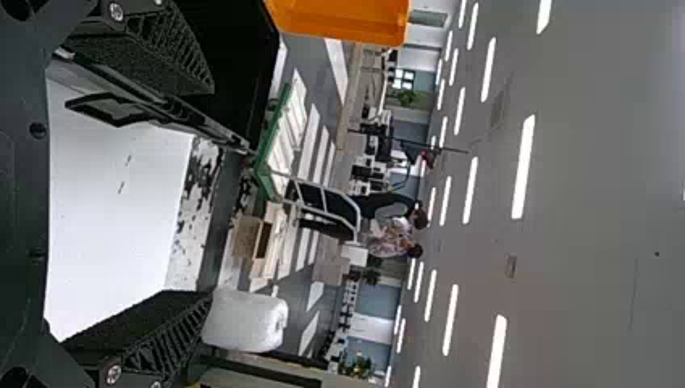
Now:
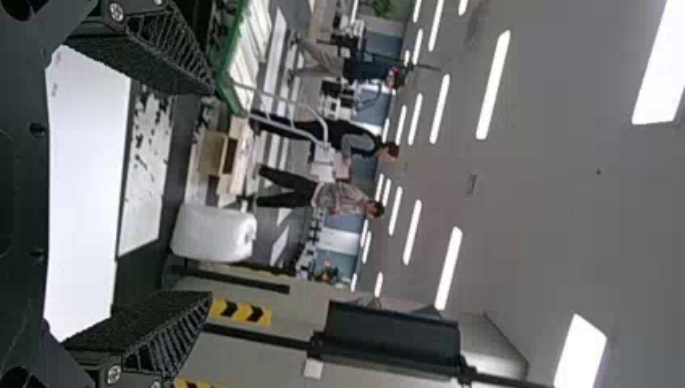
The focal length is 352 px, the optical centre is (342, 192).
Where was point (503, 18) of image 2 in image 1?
[526, 103]
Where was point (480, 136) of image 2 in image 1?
[515, 216]
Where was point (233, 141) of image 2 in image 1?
[268, 225]
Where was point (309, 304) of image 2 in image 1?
out of view
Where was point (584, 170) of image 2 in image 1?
[637, 251]
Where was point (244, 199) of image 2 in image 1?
[276, 284]
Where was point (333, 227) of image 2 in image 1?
[365, 312]
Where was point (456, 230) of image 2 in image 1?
[500, 318]
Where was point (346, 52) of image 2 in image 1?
[375, 139]
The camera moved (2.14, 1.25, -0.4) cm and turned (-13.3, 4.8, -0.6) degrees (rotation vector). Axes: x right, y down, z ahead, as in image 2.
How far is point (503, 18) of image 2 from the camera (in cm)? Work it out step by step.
Match in image 1: (526, 103)
Lens distortion: small
Corrected for the turn = (526, 103) rotated by (13.3, -4.8, 0.6) degrees = (506, 17)
Shift in x = 506 - 503 = 3 px, too small to triangulate
Estimated depth: about 445.6 cm
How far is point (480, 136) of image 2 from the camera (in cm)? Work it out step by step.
Match in image 1: (515, 216)
Lens distortion: small
Corrected for the turn = (515, 216) rotated by (13.3, -4.8, 0.6) degrees = (481, 136)
Shift in x = 481 - 480 = 1 px, too small to triangulate
Estimated depth: about 429.4 cm
